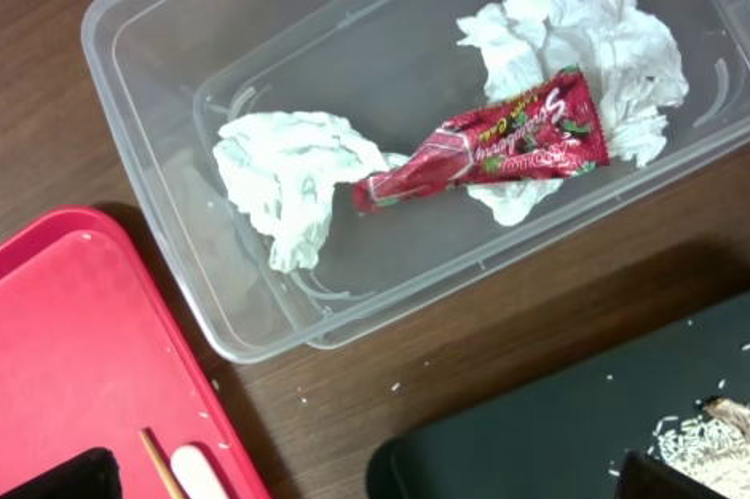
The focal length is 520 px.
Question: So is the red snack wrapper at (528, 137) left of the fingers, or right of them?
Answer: The red snack wrapper at (528, 137)? right.

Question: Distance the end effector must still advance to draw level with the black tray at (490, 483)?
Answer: 15.3 cm or so.

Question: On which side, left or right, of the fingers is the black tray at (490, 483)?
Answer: Right!

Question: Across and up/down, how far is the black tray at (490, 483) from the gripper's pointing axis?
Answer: Move the gripper 7.0 cm right and 15.7 cm down.

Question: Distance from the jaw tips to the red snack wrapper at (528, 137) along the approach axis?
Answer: 20.7 cm from the fingertips.

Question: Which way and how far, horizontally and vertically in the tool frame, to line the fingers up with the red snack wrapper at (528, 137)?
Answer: You'd move 8.3 cm right and 2.9 cm up.

